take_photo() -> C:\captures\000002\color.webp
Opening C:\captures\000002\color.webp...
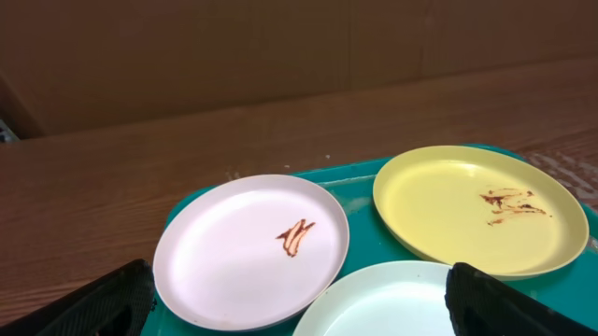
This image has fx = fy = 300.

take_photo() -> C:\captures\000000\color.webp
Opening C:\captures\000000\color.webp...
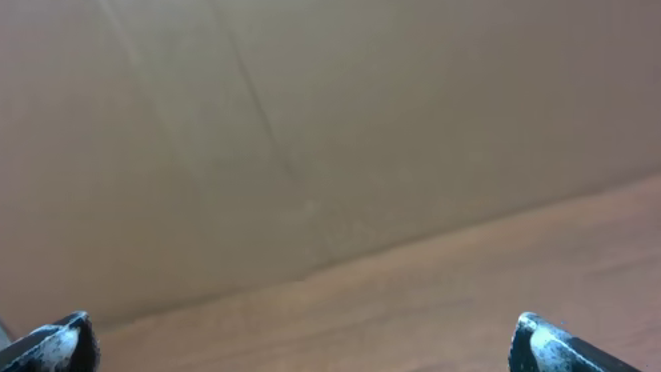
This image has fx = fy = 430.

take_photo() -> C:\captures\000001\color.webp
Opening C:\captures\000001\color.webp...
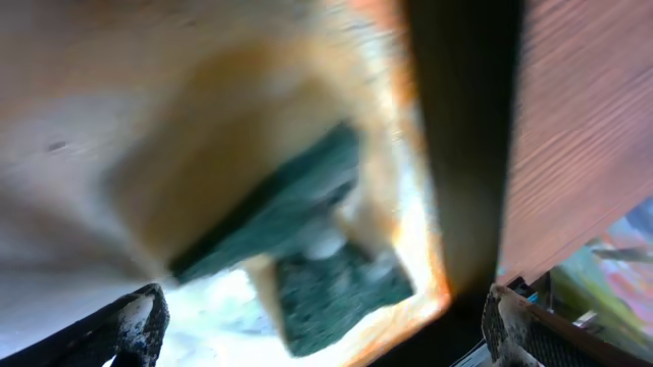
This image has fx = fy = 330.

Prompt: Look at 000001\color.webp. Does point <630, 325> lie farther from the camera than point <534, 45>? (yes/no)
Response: Yes

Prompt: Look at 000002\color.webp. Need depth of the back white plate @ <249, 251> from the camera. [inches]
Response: 11.9 in

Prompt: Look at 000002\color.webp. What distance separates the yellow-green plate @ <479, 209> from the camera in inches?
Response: 12.4 in

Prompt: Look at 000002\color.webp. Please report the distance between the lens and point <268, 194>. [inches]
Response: 14.2 in

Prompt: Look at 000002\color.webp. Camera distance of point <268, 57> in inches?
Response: 22.4 in

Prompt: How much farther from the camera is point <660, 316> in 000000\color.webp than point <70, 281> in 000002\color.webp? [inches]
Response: 4.2 in

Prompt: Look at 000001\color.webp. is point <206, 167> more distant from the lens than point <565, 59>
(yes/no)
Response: No

